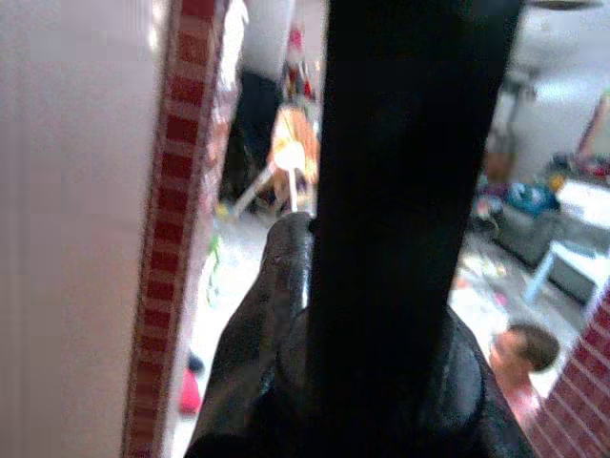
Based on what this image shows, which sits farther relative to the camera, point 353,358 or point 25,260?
point 25,260

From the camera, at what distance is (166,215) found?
1.879ft

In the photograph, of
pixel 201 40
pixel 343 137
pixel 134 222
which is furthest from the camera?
pixel 134 222

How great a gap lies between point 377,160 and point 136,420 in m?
0.822

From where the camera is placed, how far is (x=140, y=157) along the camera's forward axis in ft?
1.794

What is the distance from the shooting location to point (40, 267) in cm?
61.5

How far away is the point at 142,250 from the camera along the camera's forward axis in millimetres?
594

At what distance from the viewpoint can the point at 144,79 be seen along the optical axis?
0.508m

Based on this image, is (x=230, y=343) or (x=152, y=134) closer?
(x=230, y=343)

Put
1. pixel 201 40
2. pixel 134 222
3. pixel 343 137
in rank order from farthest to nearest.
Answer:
pixel 134 222
pixel 201 40
pixel 343 137

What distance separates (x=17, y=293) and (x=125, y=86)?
1.285ft

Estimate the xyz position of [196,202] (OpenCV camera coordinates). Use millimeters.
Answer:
(-165, -39, 582)

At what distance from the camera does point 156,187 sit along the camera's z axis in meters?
0.559

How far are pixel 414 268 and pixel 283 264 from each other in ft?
0.112

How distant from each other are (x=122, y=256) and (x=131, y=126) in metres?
0.201

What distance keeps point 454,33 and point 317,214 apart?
2.9 centimetres

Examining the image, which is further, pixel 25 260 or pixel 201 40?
pixel 25 260

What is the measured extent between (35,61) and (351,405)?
0.629 meters

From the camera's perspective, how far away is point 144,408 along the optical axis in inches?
27.76

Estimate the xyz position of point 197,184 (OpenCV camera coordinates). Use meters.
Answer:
(-0.158, -0.064, 0.562)

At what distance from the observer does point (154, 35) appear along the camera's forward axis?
487mm

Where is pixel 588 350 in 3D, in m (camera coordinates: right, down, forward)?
(0.625, 0.270, 0.856)

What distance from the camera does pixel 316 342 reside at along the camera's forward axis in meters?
0.061
